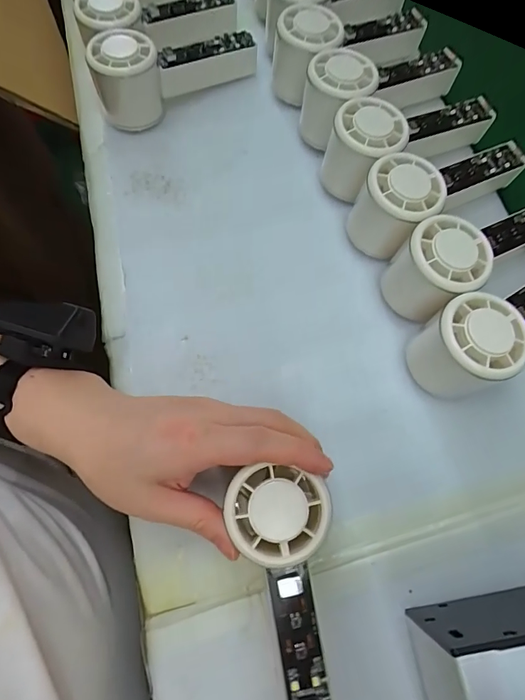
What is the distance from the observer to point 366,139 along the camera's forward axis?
30.9cm

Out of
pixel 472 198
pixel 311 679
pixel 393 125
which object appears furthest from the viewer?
pixel 472 198

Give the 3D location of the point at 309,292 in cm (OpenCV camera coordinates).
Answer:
(3.7, -4.6, 33.7)

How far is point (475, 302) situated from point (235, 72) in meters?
0.32

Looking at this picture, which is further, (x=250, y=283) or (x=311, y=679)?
(x=250, y=283)

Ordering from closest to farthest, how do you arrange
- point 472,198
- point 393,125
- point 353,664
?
point 353,664, point 393,125, point 472,198

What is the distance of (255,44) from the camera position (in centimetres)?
38.4

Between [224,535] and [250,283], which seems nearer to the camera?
[224,535]

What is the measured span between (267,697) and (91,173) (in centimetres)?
41.3

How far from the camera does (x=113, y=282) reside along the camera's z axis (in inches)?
13.27

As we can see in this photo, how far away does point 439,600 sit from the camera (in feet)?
0.84

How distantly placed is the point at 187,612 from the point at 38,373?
0.18 meters

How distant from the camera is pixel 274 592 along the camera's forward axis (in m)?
0.23

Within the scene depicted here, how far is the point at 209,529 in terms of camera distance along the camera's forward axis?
9.22 inches

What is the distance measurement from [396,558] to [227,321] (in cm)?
20.0

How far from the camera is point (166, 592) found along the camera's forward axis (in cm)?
26.5

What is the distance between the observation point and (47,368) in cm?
27.1

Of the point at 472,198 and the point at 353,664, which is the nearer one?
the point at 353,664

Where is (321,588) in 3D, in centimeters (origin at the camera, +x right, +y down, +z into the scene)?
(3.7, 14.8, 26.0)

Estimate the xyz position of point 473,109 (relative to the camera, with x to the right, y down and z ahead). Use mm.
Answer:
(180, -205, 358)

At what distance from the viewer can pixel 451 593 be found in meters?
0.26

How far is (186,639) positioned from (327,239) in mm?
298

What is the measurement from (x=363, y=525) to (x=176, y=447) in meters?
0.14
